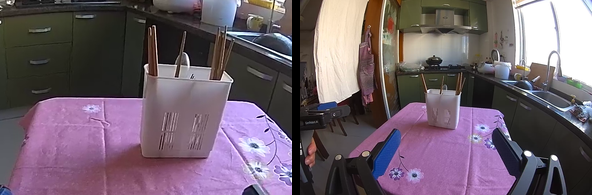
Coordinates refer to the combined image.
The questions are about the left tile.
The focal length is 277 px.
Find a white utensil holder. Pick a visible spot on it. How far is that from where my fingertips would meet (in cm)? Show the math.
Where the fingertips would meet: pixel (126, 184), depth ≈ 13.1 cm
White utensil holder: pixel (185, 115), depth ≈ 45.3 cm
Forward = object depth − fingertip depth = 45.3 − 13.1 = 32.2 cm
Right of the fingertips ≈ 9.8 cm
Down from the fingertips ≈ -2.8 cm
Total distance = √(forward² + right² + down²) = √(32.2² + 9.8² + (-2.8)²) = 33.8 cm
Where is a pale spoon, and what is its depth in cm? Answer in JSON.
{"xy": [183, 62], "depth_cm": 47.2}
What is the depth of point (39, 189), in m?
0.403
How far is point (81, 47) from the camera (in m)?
1.907
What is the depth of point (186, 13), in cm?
168.2
